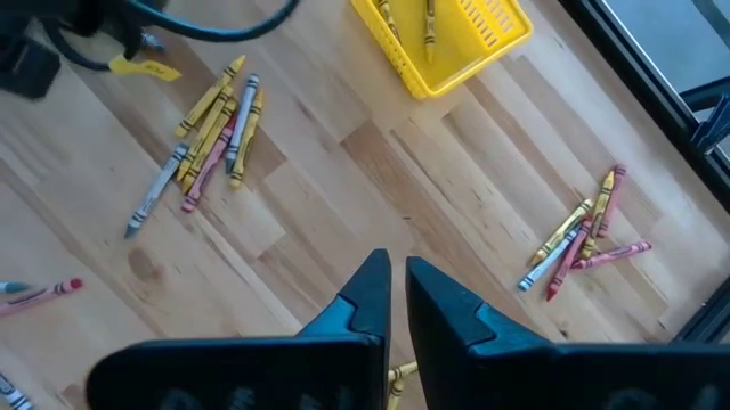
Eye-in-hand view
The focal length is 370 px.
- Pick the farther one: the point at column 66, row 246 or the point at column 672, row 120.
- the point at column 672, row 120
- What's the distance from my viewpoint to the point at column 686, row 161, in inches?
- ~15.6 in
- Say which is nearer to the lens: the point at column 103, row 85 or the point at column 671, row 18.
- the point at column 103, row 85
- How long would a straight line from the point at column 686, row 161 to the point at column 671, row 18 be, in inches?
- ~58.1 in
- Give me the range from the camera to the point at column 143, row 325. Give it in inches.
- ~12.2 in
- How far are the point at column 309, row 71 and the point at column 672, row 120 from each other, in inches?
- ~14.7 in
